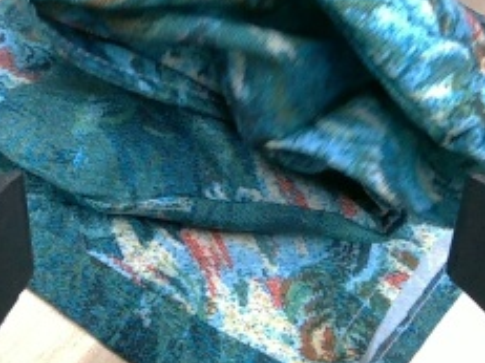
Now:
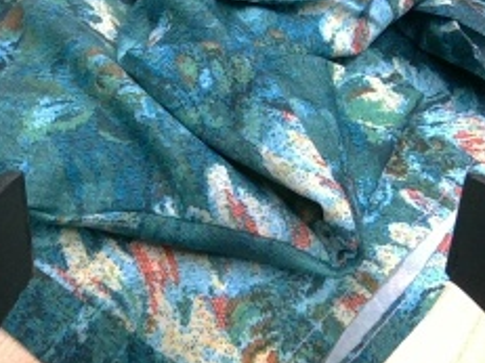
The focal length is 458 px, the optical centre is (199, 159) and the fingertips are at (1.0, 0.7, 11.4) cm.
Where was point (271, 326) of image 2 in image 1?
[324, 304]
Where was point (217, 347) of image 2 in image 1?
[276, 325]
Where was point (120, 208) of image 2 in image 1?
[173, 193]
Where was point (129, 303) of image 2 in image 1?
[187, 287]
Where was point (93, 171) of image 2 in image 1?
[144, 160]
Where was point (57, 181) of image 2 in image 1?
[111, 169]
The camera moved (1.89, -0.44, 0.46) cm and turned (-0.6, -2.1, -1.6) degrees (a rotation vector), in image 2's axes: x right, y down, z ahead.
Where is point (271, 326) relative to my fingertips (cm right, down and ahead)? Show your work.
Same point in image 1: (324, 304)
Lens distortion: small
Without the rotation = (324, 304) rotated by (0.6, 2.1, 1.6) degrees = (338, 304)
Parallax in x = 338 - 271 = 67 px
Pixels from centre = 338 - 199 = 139 px
Depth = (focal length · move right - pixels from centre · move ahead) / parallax = (458 · 1.89 - 139 · 0.46) / 67 = (865.62 - 63.94) / 67 = 801.68 / 67 = 12.0 cm
Right of the camera = (x - centre x) · depth / focal length = (271 - 199) · 12.0 / 458 = 1.9 cm
Down from the camera = (y - centre y) · depth / focal length = (326 - 159) · 12.0 / 458 = 4.4 cm
From the fingertips = (right, down, depth) - fingertips = (1.9, 4.4, 12.0) - (1.0, 0.7, 11.4) = (0.9, 3.7, 0.6) cm
Is that point where the fingertips would close? no
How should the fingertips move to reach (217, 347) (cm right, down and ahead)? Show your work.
Same point in image 1: (276, 325)
Lens distortion: small
Without the rotation = (276, 325) rotated by (0.6, 2.1, 1.6) degrees = (288, 323)
Parallax in x = 288 - 217 = 71 px
Pixels from centre = 288 - 199 = 89 px
Depth = (focal length · move right - pixels from centre · move ahead) / parallax = (458 · 1.89 - 89 · 0.46) / 71 = (865.62 - 40.94) / 71 = 824.68 / 71 = 11.6 cm
Right of the camera = (x - centre x) · depth / focal length = (217 - 199) · 11.6 / 458 = 0.5 cm
Down from the camera = (y - centre y) · depth / focal length = (347 - 159) · 11.6 / 458 = 4.8 cm
From the fingertips = (right, down, depth) - fingertips = (0.5, 4.8, 11.6) - (1.0, 0.7, 11.4) = (-0.5, 4.1, 0.2) cm
Is that point where the fingertips would close? no
